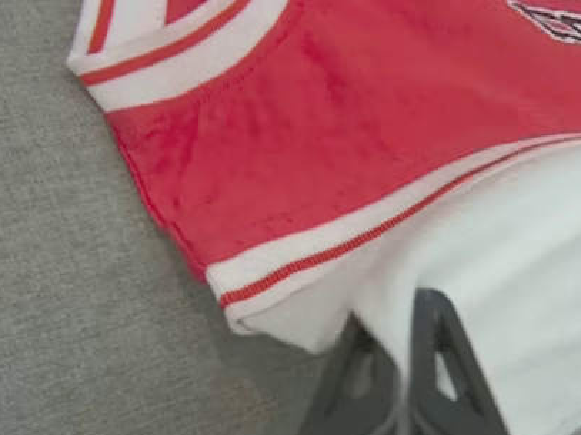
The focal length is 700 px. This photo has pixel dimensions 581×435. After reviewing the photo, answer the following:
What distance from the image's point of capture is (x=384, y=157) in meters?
0.222

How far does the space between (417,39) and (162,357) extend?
0.459 feet

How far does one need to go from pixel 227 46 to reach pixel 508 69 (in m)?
0.104

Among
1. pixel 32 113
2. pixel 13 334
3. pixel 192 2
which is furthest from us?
pixel 192 2

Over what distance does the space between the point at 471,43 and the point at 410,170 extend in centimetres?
6.4

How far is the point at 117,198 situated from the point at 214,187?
27 millimetres

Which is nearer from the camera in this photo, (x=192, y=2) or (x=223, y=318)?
(x=223, y=318)

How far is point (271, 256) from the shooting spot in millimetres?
196

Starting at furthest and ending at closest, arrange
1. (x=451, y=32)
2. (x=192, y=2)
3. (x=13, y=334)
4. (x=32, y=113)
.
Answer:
(x=451, y=32)
(x=192, y=2)
(x=32, y=113)
(x=13, y=334)

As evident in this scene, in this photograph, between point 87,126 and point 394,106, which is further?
point 394,106

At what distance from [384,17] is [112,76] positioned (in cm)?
9.6

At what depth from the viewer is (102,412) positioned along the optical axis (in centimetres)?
18.4

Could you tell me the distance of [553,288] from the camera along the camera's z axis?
0.420 feet

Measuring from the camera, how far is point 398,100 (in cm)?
23.1

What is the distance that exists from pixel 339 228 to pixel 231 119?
0.047m

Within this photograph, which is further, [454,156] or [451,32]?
[451,32]

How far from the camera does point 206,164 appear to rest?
8.29 inches

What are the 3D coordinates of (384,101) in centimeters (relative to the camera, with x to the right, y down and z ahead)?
(3.1, -3.8, 22.9)

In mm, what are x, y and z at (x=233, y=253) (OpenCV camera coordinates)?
(-15, 10, 197)

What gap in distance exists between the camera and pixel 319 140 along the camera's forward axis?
21.9cm

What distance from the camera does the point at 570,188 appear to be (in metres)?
0.140

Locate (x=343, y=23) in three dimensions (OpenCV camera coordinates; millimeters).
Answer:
(18, -65, 238)

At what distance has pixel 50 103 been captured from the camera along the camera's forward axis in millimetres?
207
